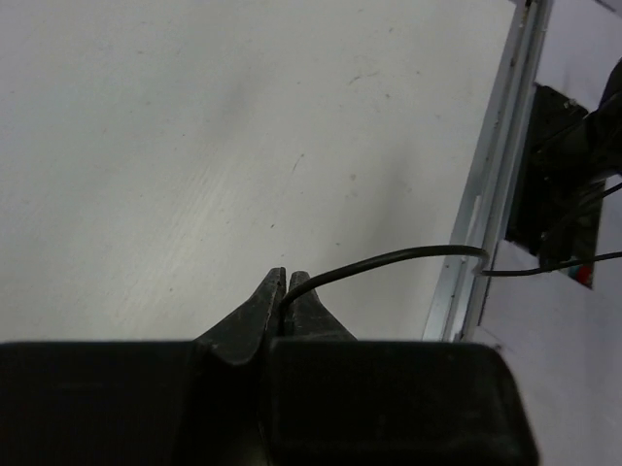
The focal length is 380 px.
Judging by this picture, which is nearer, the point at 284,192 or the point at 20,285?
the point at 20,285

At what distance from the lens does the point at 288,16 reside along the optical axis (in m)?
0.37

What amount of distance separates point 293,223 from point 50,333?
18.5 cm

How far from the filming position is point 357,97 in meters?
0.36

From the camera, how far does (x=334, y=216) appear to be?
0.32 meters

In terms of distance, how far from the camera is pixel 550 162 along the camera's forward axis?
379 millimetres

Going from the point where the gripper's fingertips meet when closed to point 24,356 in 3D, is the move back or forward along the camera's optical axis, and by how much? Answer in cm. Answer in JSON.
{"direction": "back", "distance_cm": 11.6}

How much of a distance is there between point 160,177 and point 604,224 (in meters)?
0.45

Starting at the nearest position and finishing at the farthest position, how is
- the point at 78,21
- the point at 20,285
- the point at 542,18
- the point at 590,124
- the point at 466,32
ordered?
the point at 20,285 < the point at 78,21 < the point at 590,124 < the point at 466,32 < the point at 542,18

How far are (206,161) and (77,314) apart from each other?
0.14 metres

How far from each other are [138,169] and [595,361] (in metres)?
0.44

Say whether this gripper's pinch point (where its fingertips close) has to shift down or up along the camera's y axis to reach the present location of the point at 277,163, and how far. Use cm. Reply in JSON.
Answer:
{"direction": "up", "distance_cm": 7.8}

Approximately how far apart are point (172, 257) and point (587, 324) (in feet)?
1.26

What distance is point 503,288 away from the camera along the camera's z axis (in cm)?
34.7

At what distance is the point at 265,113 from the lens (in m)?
0.33

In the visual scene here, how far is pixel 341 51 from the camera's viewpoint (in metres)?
0.37

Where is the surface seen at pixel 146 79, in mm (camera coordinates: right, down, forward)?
(-129, -130, 311)

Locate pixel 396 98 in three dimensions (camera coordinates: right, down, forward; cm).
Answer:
(9.1, -13.7, 37.6)

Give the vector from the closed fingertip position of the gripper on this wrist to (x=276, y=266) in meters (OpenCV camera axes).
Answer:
(-0.016, 0.006, 0.148)

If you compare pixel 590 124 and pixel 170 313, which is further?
pixel 590 124

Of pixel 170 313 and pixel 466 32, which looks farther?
pixel 466 32

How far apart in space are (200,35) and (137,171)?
14.2cm

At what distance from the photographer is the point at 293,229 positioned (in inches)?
12.20

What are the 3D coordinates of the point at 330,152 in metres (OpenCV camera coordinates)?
(0.024, -0.074, 0.339)

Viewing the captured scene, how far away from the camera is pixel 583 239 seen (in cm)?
39.4

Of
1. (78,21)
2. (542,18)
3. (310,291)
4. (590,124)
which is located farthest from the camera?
(542,18)

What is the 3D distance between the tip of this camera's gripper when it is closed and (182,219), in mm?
166
